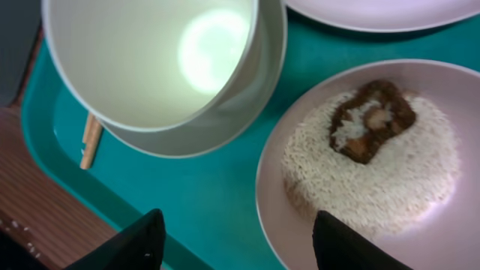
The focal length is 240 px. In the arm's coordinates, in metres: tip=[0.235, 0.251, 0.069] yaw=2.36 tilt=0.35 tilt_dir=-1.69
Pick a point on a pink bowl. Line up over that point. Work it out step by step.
Pink bowl: pixel (450, 86)
Spot straight below the gripper: (262, 167)
Offset right in the image ≈ 0.091 m
Offset up in the image ≈ 0.054 m
Image right, in the arm's axes = (cos(yaw), sin(yaw)) = (cos(2.36), sin(2.36)) = (-0.710, 0.704)
Image up, in the arm's axes = (-sin(yaw), cos(yaw)) = (-0.704, -0.710)
Move = offset right × image right + offset up × image up = 0.091 × (-0.710, 0.704) + 0.054 × (-0.704, -0.710) = (-0.103, 0.026) m
Target = tip + move = (0.235, 0.251) + (-0.103, 0.026) = (0.132, 0.277) m
Length of the move = √((-0.103)² + 0.026²) = 0.106 m
Lined up to begin with (within 0.02 m)? 0.106 ≥ 0.02, so no
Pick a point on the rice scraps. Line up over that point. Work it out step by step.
Rice scraps: pixel (375, 165)
Spot straight below the gripper: (262, 167)
Offset right in the image ≈ 0.068 m
Offset up in the image ≈ 0.010 m
Image right, in the arm's axes = (cos(yaw), sin(yaw)) = (cos(2.36), sin(2.36)) = (-0.710, 0.704)
Image up, in the arm's axes = (-sin(yaw), cos(yaw)) = (-0.704, -0.710)
Move = offset right × image right + offset up × image up = 0.068 × (-0.710, 0.704) + 0.010 × (-0.704, -0.710) = (-0.055, 0.041) m
Target = tip + move = (0.235, 0.251) + (-0.055, 0.041) = (0.180, 0.292) m
Length of the move = √((-0.055)² + 0.041²) = 0.069 m
Lined up to begin with (within 0.02 m)? 0.069 ≥ 0.02, so no
